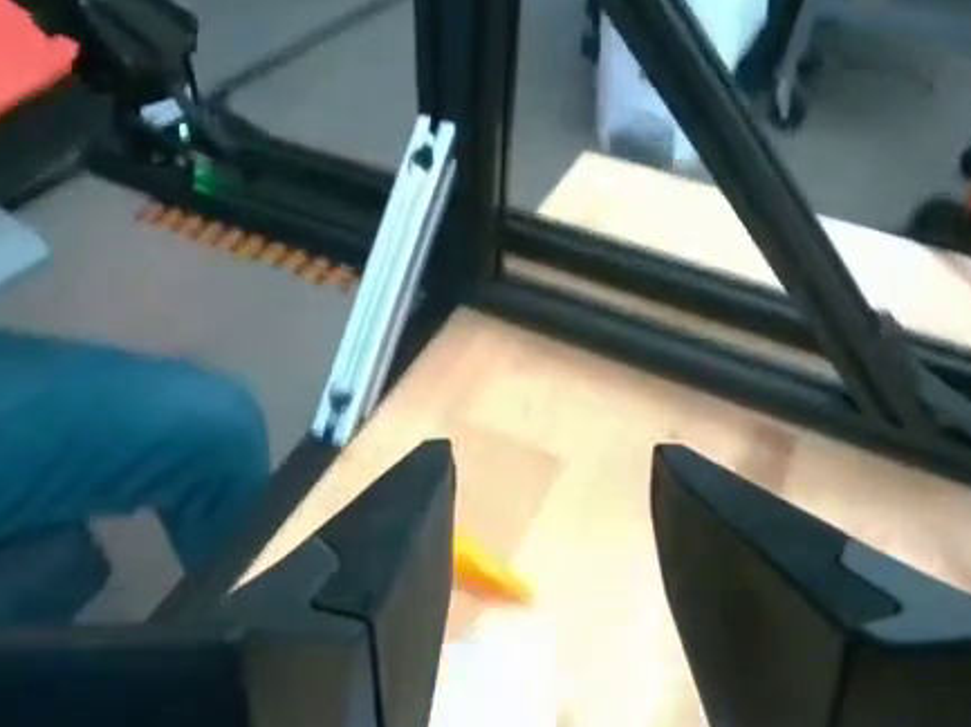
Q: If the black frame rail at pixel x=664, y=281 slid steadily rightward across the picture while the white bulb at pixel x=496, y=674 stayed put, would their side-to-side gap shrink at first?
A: no
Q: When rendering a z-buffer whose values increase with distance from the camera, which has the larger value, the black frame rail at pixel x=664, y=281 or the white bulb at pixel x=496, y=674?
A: the black frame rail
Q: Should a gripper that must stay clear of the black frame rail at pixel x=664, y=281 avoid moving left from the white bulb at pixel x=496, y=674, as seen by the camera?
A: no
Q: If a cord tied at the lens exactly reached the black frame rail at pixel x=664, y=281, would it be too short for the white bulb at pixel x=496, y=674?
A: no
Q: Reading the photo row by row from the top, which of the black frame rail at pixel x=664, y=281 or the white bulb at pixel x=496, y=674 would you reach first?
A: the black frame rail
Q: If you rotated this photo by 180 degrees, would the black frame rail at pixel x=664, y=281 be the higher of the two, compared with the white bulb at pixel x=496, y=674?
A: no
